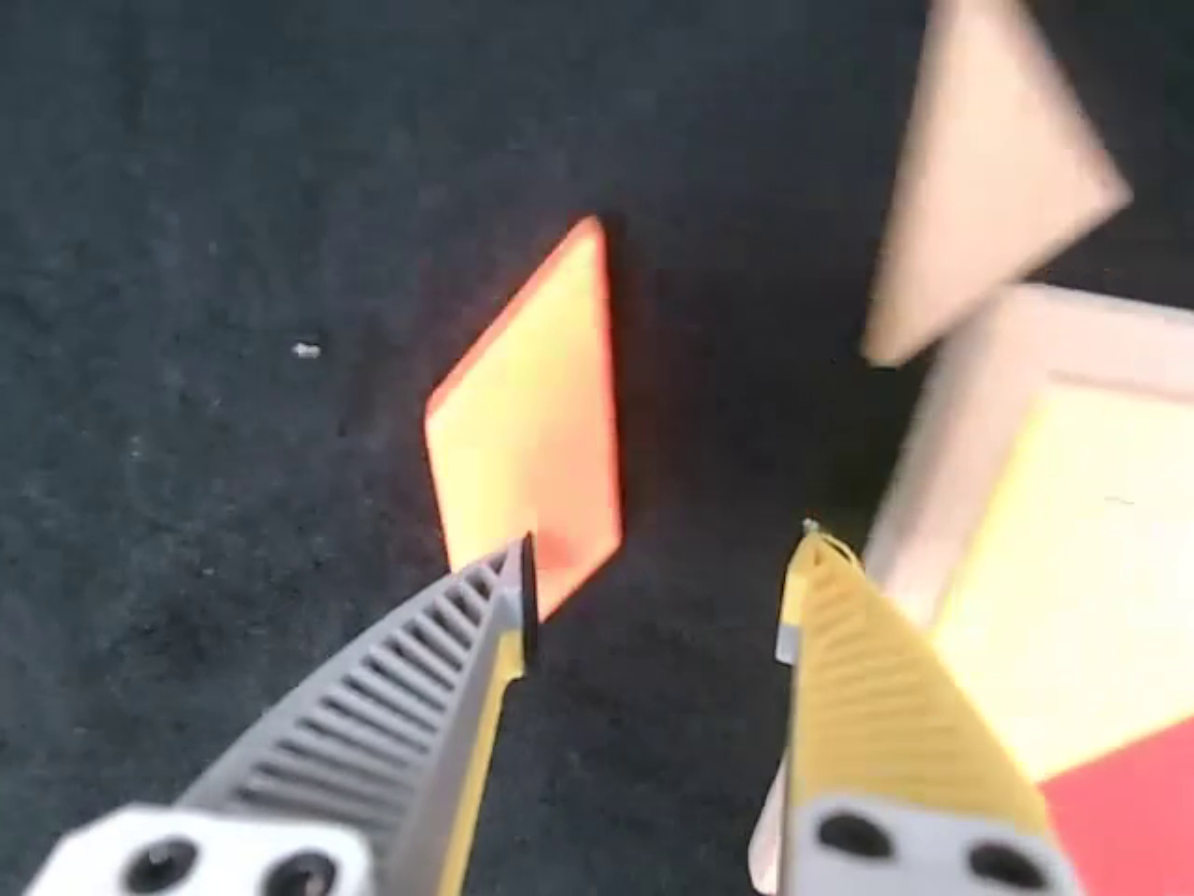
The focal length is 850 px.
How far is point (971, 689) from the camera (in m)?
0.14
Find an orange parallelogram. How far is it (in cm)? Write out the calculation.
Position in the image: (530, 439)
Endpoints: (424, 426), (615, 415)
Size in pixels = √((615 - 424)² + (426 - 415)²) = 191 px
Physical size ≈ 2.7 cm
Depth = focal length × physical size / size in pixels = 850 × 2.7 / 191 = 12.0 cm
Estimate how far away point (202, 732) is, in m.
0.14
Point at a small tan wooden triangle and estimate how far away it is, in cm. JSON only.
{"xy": [978, 178], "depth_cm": 10.6}
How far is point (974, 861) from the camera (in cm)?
7.2
